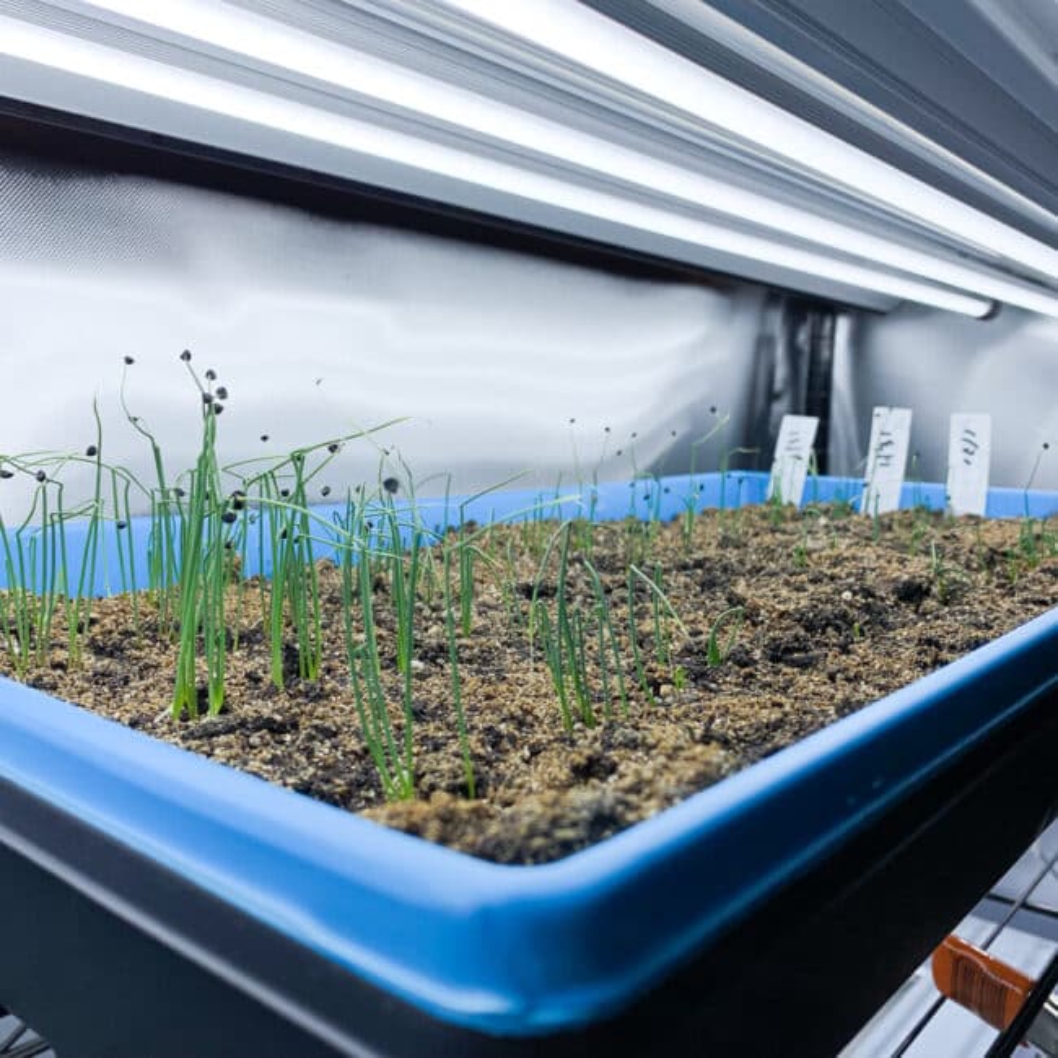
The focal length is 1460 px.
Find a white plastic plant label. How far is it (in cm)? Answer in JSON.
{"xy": [886, 459], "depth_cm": 90.3}
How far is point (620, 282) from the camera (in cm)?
94.9
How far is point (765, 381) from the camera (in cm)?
112.3
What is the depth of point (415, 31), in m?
0.55
